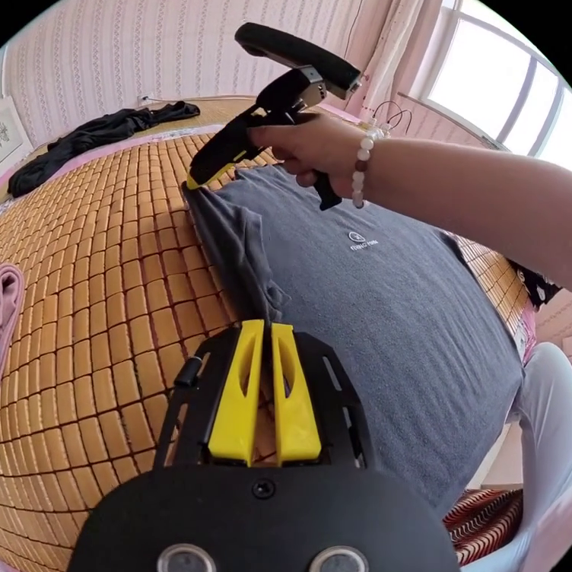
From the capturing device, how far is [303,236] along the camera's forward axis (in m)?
0.28

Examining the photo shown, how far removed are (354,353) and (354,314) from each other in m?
0.04

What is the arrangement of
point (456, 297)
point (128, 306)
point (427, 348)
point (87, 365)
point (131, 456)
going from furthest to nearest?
point (456, 297)
point (427, 348)
point (128, 306)
point (87, 365)
point (131, 456)

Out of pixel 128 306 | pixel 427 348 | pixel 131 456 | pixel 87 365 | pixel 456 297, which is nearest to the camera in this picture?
pixel 131 456

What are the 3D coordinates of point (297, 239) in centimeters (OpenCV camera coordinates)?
(1.5, -6.0, 27.4)

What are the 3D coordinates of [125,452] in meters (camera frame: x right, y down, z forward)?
(-0.122, 0.121, 0.098)

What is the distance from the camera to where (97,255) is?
0.653 ft

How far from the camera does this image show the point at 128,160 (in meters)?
0.36

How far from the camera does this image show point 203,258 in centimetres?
22.5

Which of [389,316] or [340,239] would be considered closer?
[389,316]

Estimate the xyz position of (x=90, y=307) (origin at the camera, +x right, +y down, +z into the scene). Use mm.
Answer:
(-202, 14, 164)

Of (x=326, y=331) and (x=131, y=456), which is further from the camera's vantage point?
(x=326, y=331)

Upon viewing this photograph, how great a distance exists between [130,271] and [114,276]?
0.78 inches

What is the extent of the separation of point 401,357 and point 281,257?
17.3 centimetres

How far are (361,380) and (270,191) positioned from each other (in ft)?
0.98

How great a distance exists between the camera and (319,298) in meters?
0.22

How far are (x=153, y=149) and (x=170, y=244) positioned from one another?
0.38 meters

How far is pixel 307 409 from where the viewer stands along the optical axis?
6.8cm

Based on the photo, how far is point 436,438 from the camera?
151 mm

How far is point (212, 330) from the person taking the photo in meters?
0.18

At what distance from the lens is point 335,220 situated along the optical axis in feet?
1.06

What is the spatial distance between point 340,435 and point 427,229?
45.8 centimetres

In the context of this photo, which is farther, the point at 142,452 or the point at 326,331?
the point at 326,331
